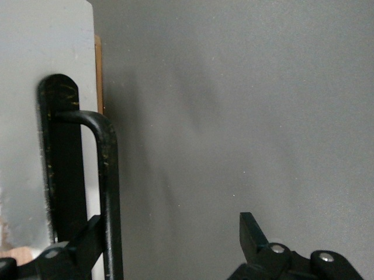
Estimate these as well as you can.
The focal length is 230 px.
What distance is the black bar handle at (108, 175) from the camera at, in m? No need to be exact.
0.13 m
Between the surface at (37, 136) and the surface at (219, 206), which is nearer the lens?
The surface at (37, 136)
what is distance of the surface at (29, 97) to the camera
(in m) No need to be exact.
0.13 m
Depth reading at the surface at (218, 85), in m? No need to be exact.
0.26 m
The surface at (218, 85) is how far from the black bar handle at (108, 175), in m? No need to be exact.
0.17 m
